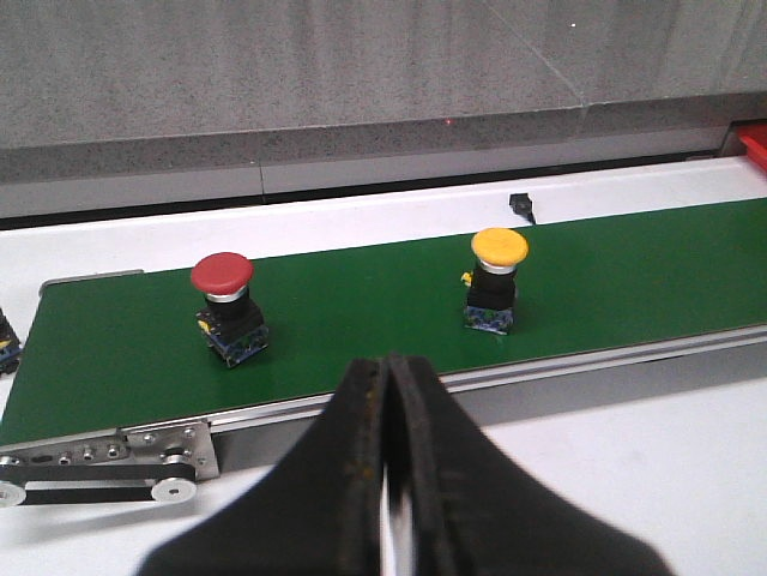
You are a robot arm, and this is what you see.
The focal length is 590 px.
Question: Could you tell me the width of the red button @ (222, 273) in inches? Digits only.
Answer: 1.5

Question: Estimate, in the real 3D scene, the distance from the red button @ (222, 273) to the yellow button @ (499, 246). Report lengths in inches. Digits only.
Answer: 7.3

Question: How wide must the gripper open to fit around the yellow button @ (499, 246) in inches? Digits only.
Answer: 1.5

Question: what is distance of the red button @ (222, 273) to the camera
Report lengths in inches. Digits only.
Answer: 14.8

